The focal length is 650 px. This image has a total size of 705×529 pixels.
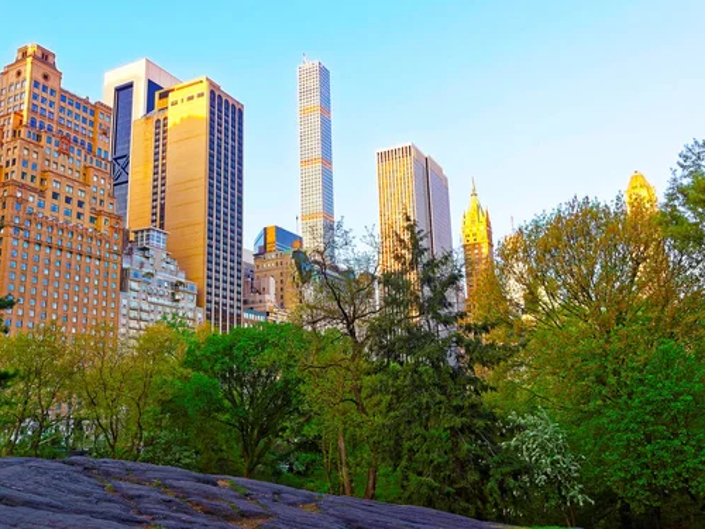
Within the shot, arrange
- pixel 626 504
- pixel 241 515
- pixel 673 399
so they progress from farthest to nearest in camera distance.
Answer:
pixel 626 504 → pixel 673 399 → pixel 241 515

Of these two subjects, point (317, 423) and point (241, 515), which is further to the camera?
point (317, 423)

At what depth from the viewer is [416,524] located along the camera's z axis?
772 inches

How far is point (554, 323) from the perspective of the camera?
118 ft

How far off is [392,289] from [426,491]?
9.87 m

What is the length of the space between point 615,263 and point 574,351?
6225 millimetres

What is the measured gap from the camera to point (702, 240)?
30.2 metres

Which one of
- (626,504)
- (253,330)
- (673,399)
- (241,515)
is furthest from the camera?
(253,330)

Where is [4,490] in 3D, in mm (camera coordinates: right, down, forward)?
(-7757, 5037, 14213)

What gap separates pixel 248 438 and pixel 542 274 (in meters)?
24.4

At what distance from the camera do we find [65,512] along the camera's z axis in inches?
537

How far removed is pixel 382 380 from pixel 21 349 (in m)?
25.5

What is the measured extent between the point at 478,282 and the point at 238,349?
1796cm

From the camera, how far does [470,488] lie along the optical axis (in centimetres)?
2862

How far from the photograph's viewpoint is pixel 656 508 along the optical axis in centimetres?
3166

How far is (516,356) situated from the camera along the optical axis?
3441 centimetres

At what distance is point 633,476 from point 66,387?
35.1 meters

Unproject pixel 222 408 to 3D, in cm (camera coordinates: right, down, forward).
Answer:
(-907, 999, 4479)

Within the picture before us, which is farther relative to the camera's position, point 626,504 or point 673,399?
point 626,504

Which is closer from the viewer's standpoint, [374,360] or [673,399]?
[673,399]

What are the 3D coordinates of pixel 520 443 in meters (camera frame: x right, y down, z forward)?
(7.65, 8.15, 29.85)

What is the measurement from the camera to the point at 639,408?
91.2ft

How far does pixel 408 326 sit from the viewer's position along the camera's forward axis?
32155 millimetres
